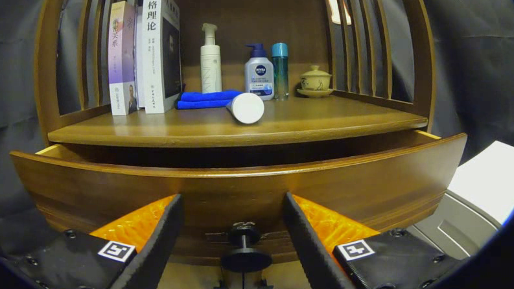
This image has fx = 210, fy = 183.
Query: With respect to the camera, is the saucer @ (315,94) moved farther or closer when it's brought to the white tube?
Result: closer
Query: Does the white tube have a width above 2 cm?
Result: yes
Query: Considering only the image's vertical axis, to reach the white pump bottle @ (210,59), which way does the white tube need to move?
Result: up
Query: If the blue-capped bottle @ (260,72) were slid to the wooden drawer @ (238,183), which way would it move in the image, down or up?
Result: down
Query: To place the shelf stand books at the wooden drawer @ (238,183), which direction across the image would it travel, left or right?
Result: right
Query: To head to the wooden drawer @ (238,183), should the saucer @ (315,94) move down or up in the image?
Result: down
